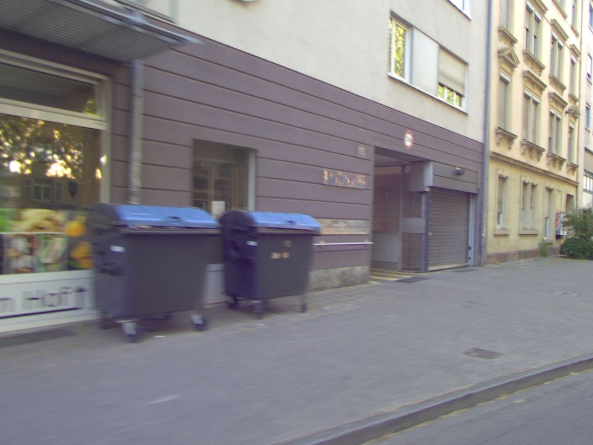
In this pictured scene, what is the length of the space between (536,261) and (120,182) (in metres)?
15.3

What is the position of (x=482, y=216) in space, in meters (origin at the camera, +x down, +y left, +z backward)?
(-0.20, -5.90, -14.85)

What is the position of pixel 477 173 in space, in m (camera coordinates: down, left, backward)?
(-1.47, -5.61, -14.53)

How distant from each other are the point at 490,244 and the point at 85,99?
13.1 metres

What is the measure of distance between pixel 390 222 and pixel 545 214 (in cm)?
808

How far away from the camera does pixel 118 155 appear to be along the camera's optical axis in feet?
20.2

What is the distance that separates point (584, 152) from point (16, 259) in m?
27.9

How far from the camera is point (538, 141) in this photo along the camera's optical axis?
1965 cm

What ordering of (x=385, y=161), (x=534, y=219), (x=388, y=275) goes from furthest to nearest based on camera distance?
(x=534, y=219), (x=385, y=161), (x=388, y=275)

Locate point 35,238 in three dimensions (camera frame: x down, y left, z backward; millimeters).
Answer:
(182, 2946, -5605)

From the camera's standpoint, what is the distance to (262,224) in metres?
6.50

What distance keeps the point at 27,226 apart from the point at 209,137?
269 cm

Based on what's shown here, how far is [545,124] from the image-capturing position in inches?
786

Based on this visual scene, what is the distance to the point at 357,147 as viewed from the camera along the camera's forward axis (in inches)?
391

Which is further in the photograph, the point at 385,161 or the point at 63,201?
the point at 385,161

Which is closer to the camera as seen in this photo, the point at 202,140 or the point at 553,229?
the point at 202,140

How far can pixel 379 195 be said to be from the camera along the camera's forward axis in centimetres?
1734

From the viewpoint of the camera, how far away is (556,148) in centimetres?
2154

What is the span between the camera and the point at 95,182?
644cm

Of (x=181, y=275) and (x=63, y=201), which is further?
(x=63, y=201)

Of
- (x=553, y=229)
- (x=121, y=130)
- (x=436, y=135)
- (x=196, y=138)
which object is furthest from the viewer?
(x=553, y=229)

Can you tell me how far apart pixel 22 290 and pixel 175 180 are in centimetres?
225

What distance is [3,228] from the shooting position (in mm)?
5386
